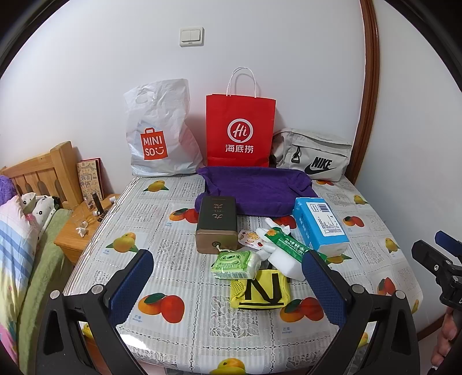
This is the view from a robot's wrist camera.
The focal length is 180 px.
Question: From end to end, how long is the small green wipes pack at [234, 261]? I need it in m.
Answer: 0.083 meters.

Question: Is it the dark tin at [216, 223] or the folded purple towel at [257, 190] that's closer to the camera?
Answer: The dark tin.

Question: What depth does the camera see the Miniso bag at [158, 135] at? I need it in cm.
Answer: 47.4 centimeters.

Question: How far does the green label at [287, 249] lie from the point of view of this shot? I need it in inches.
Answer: 11.7 inches.

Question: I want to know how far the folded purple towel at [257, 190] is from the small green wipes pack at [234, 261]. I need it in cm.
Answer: 29.8 centimeters.

